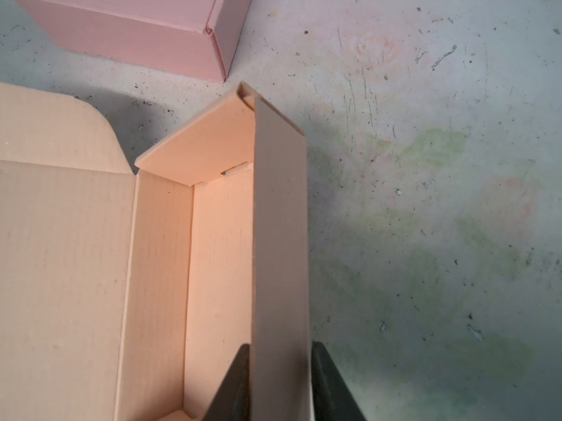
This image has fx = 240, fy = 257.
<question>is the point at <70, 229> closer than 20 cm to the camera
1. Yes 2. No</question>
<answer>1</answer>
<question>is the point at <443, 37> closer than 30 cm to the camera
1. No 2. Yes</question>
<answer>2</answer>
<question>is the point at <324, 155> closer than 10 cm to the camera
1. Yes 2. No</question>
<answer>2</answer>
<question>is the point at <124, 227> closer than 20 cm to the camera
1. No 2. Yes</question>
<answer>2</answer>
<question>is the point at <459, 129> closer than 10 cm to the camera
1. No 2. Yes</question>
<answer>1</answer>
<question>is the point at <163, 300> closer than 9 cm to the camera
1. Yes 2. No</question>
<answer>2</answer>
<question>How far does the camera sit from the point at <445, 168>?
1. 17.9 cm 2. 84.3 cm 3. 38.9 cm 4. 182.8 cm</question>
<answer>1</answer>
